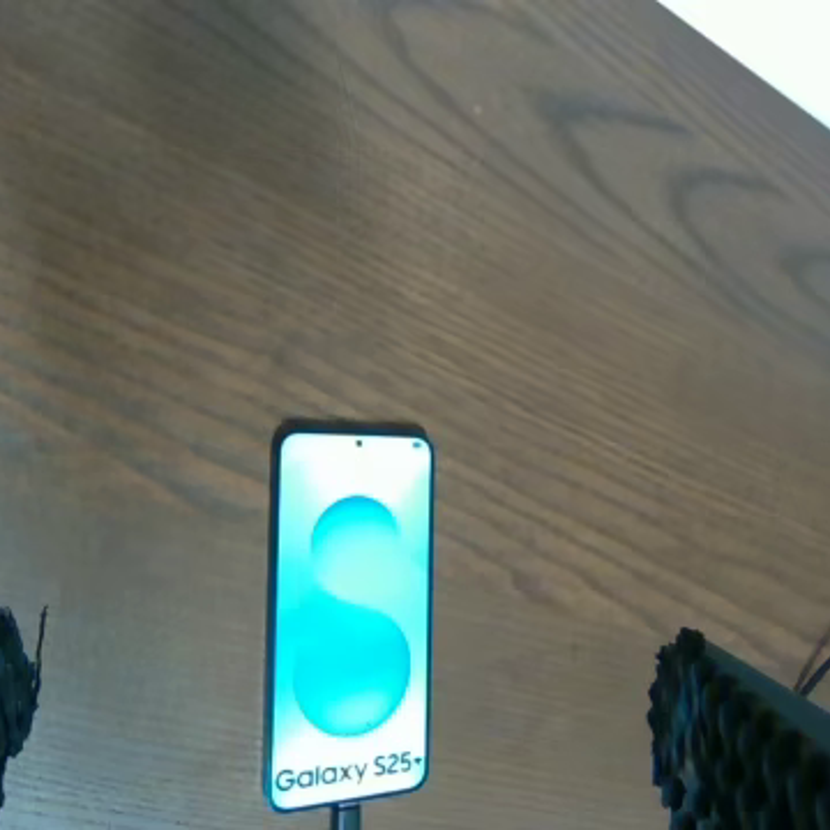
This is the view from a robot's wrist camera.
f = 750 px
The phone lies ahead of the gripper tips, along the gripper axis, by 176 millimeters.
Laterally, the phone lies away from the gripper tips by 3 millimeters right.
